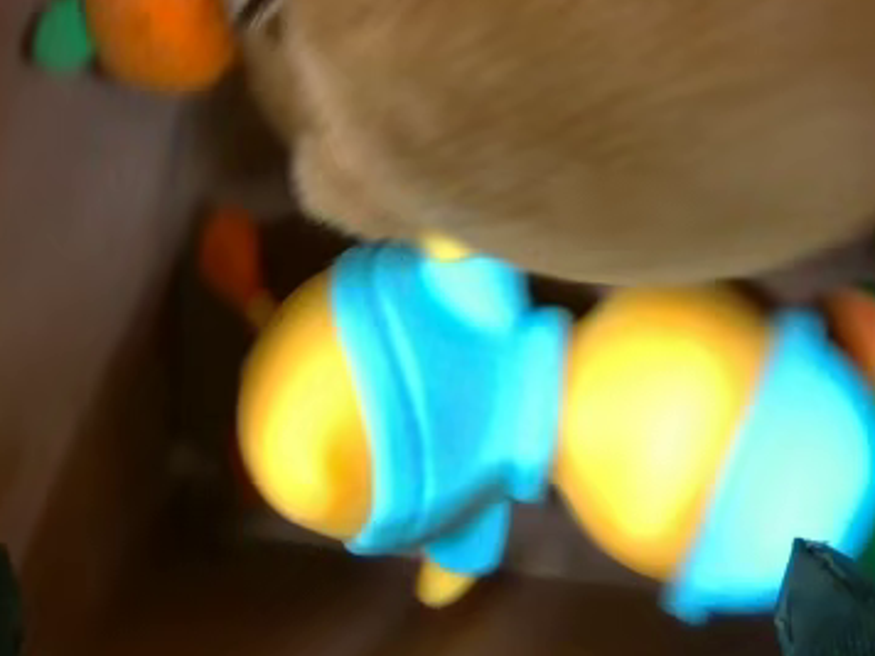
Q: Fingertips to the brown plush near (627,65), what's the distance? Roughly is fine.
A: 63 millimetres
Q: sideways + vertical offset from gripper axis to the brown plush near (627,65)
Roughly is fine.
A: right: 22 millimetres; up: 59 millimetres
